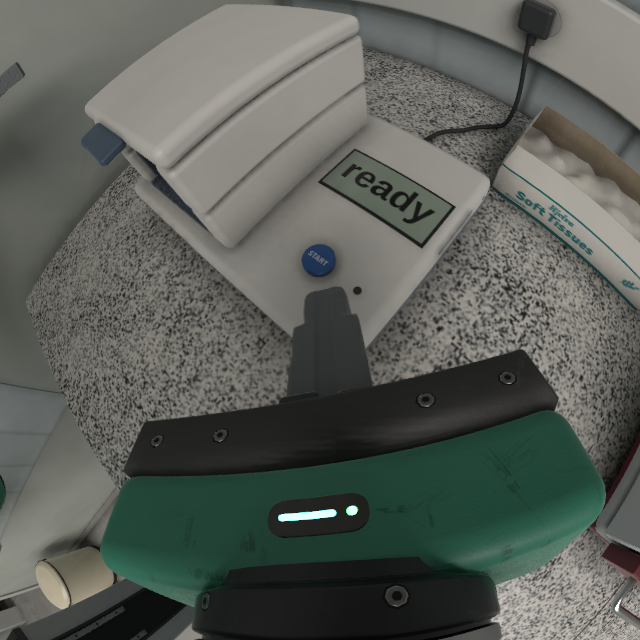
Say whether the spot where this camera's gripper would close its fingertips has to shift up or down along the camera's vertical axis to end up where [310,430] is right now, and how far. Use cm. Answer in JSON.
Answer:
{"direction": "down", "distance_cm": 3.2}

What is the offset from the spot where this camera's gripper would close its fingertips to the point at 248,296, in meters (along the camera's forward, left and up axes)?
(0.108, 0.065, 0.013)

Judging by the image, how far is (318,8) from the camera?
0.388 meters

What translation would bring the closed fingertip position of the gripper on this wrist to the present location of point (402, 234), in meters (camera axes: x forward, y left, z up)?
(0.093, -0.064, 0.064)

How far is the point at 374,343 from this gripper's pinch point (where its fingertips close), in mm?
135

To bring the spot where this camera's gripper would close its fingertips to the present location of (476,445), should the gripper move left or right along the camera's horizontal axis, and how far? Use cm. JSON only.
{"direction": "right", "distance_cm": 2.6}

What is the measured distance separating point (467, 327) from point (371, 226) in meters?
0.127

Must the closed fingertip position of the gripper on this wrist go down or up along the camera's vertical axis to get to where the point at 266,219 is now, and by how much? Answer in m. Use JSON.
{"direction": "up", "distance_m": 0.084}

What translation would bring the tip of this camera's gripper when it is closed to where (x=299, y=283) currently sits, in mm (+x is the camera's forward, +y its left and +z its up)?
(96, 21, 22)

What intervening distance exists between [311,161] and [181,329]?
214 millimetres

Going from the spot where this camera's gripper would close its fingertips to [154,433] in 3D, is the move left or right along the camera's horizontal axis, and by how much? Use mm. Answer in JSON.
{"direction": "left", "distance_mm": 52}

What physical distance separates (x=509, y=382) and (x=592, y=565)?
36.5 centimetres

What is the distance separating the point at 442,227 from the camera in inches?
10.05

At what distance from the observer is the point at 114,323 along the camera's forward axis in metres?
0.341

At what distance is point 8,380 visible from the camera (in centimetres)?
46.0

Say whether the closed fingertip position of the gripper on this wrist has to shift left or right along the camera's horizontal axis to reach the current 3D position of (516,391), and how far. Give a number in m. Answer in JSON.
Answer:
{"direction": "right", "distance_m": 0.040}

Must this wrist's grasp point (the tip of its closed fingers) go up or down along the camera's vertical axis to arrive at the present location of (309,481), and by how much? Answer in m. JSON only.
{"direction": "down", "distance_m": 0.039}

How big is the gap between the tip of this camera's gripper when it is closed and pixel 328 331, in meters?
0.040

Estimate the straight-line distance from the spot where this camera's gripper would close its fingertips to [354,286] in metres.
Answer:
0.093

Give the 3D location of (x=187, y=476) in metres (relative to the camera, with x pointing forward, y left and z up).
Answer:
(0.068, 0.032, -0.038)
